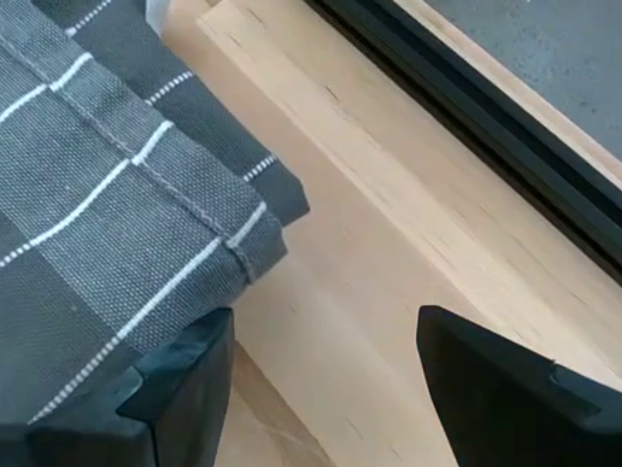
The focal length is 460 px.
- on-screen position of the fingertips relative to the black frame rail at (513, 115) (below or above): below
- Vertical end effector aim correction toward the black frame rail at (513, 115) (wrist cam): up
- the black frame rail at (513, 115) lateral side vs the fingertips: right
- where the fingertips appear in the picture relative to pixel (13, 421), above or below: above
